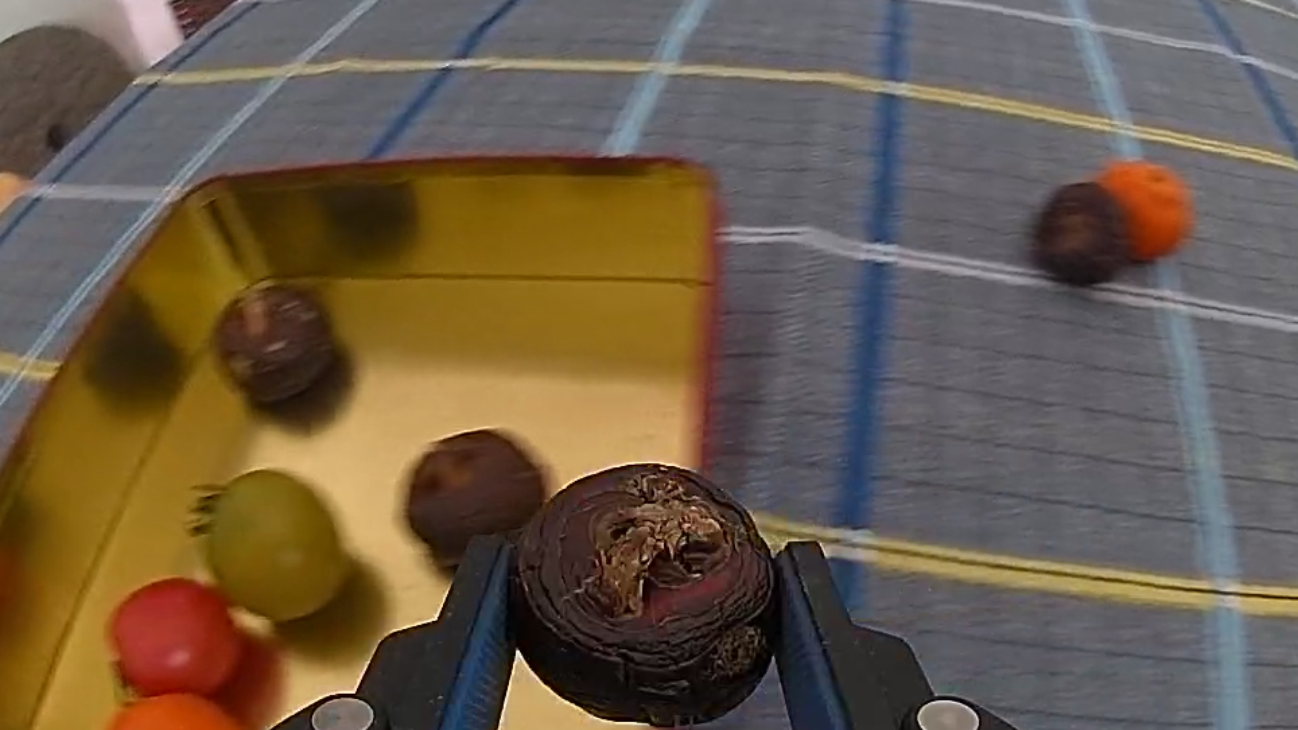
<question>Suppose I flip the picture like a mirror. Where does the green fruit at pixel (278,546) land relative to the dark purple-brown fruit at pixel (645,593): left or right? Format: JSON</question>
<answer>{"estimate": "right"}</answer>
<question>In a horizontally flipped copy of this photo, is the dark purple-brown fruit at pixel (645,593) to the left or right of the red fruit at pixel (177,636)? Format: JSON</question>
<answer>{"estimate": "left"}</answer>
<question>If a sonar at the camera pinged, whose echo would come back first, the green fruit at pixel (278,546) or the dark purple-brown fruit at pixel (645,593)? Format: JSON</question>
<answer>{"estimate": "the dark purple-brown fruit"}</answer>
